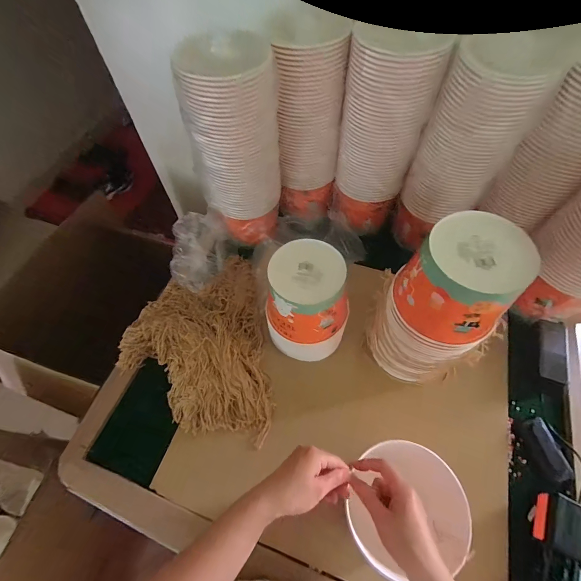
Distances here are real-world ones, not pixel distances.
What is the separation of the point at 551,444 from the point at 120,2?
148.6 centimetres

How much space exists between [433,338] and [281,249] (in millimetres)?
279

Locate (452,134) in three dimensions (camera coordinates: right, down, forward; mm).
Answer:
(295, -284, 563)

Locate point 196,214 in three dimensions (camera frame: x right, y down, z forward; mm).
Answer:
(-245, -197, 809)

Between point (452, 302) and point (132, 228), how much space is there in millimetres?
1848

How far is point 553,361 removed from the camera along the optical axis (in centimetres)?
61.3

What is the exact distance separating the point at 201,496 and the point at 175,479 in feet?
0.19

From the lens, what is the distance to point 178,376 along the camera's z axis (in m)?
0.60

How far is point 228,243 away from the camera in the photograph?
2.653 feet

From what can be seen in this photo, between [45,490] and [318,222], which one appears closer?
[45,490]

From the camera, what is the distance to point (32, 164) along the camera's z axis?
1214 millimetres

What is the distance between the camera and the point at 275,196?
71.8cm

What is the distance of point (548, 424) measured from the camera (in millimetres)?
586

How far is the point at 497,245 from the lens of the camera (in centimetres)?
40.4

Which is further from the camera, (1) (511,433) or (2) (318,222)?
(2) (318,222)

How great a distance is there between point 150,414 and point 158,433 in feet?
0.14

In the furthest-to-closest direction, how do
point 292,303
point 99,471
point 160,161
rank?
1. point 160,161
2. point 99,471
3. point 292,303

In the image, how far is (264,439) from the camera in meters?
0.59

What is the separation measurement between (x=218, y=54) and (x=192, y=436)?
2.187 ft

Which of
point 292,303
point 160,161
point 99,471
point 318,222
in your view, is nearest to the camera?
point 292,303

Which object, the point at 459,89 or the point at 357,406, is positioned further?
the point at 357,406

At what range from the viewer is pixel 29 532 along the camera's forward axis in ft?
1.81

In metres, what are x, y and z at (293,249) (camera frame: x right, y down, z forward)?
(0.006, -0.070, 0.531)
